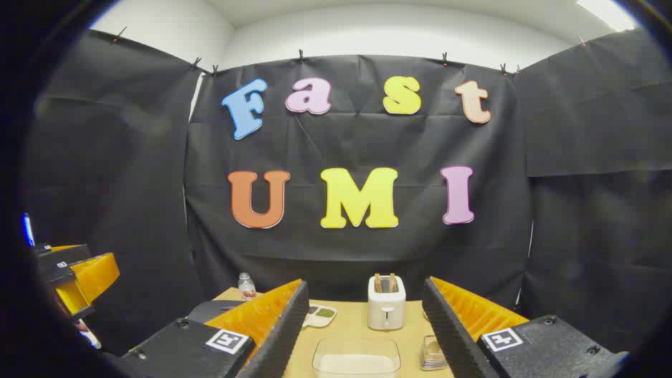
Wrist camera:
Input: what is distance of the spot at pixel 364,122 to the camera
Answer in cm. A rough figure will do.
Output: 107
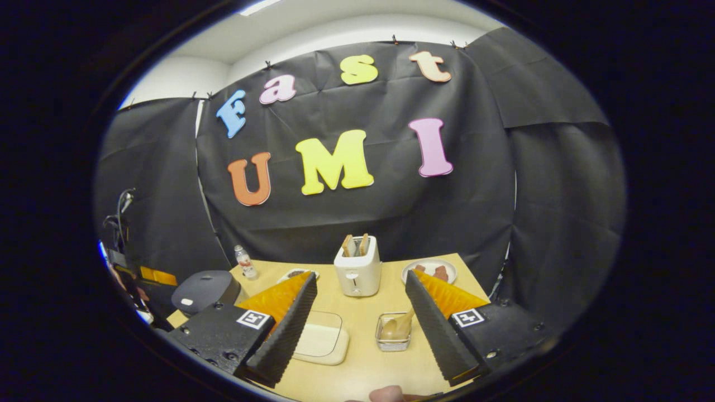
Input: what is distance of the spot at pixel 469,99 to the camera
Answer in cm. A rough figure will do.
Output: 65
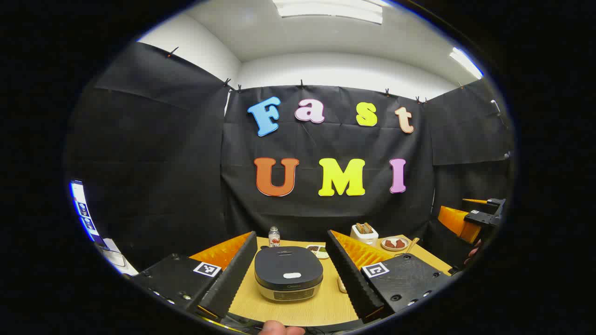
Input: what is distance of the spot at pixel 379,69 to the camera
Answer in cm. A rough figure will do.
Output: 119
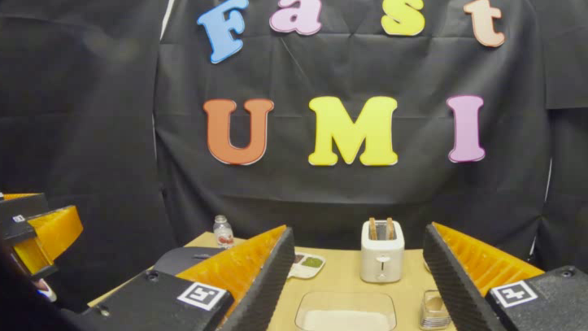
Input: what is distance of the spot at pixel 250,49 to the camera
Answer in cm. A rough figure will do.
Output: 101
